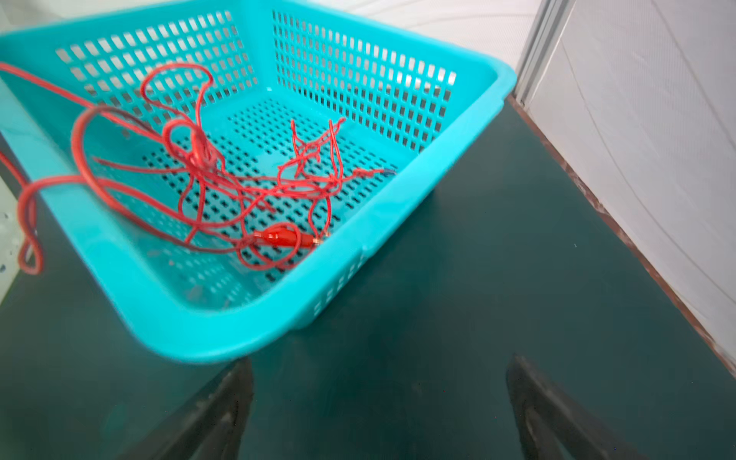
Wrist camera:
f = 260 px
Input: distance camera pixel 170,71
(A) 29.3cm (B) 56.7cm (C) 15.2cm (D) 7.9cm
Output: (A) 29.3cm
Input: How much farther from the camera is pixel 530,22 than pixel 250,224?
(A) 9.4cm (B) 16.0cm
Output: (B) 16.0cm
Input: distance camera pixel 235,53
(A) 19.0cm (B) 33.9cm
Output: (B) 33.9cm
